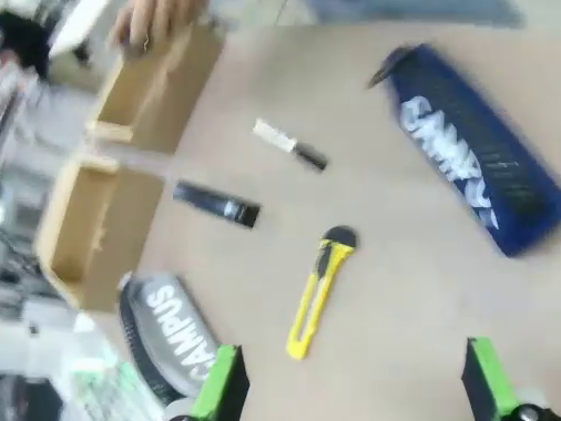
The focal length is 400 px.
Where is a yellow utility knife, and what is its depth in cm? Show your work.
Position in the image: (316, 293)
Edge pixels: (288, 353), (346, 226)
Span in pixels = √((346 - 288)² + (353 - 226)²) = 140 px
True span ≈ 14.7 cm
Depth = focal length × true span / span in pixels = 400 × 14.7 / 140 = 42.0 cm
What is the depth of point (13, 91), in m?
1.682
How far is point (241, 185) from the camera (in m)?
0.509
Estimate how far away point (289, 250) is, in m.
0.446
